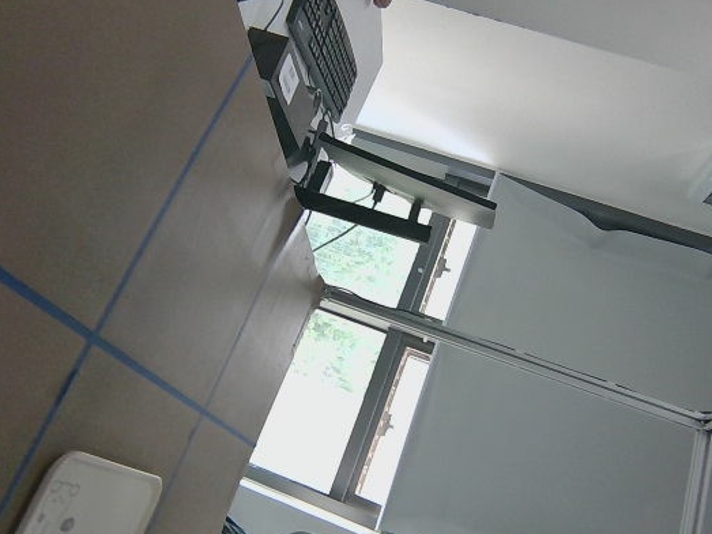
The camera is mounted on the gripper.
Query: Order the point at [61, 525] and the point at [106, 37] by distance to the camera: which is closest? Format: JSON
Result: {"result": "point at [106, 37]"}
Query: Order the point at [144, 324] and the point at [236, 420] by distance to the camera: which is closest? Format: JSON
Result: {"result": "point at [144, 324]"}
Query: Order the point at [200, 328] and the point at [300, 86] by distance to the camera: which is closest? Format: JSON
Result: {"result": "point at [200, 328]"}
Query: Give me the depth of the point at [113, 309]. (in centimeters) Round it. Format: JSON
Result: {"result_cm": 70}
